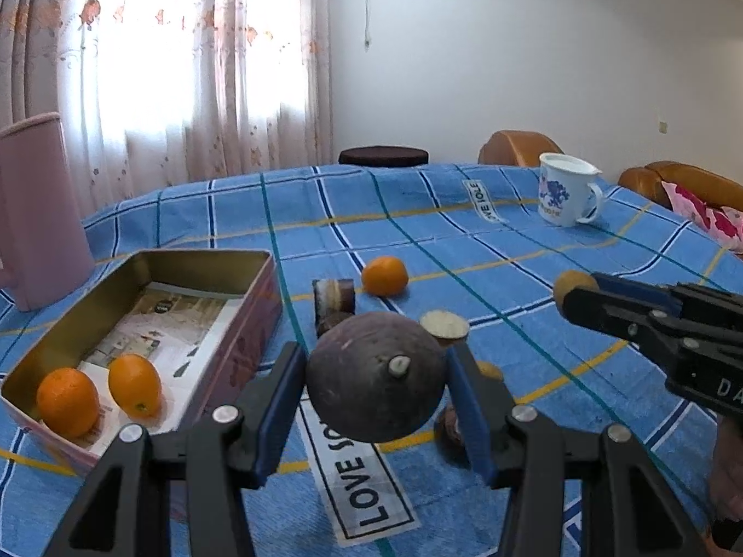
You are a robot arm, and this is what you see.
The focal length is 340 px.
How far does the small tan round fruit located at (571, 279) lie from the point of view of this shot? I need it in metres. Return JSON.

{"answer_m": 0.147}

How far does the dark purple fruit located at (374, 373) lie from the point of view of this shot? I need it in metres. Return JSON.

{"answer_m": 0.096}

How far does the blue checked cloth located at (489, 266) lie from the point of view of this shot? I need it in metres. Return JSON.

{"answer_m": 0.333}

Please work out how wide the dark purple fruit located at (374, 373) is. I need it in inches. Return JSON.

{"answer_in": 1.8}

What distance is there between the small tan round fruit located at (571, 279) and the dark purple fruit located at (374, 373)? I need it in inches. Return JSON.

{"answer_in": 4.5}

